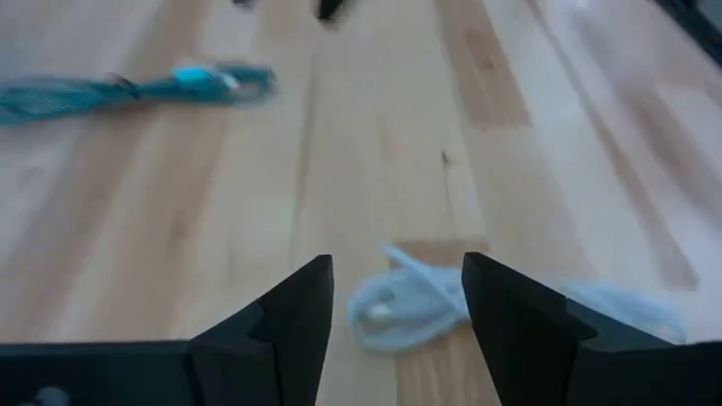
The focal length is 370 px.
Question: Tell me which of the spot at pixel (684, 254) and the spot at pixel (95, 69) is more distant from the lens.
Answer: the spot at pixel (95, 69)

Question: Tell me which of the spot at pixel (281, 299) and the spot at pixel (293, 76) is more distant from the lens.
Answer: the spot at pixel (293, 76)

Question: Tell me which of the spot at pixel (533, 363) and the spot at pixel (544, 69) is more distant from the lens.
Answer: the spot at pixel (544, 69)

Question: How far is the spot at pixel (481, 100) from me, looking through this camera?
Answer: around 22.2 centimetres

